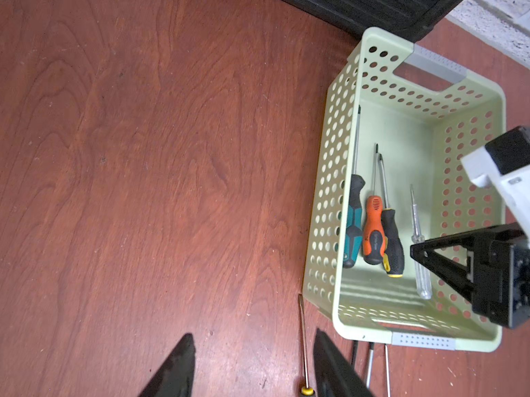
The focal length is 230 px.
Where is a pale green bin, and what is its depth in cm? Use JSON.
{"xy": [427, 127], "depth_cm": 36.0}
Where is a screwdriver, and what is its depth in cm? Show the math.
Location: (374, 241)
Opposite edges: (374, 151), (374, 264)
Apparent span = 264 - 151 = 113 px
Physical span: about 15.0 cm
Distance = focal length * physical span / apparent span = 230 * 15.0 / 113 = 30.5 cm
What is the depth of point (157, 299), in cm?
24.7
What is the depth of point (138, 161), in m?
0.26
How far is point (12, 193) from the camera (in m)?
0.23
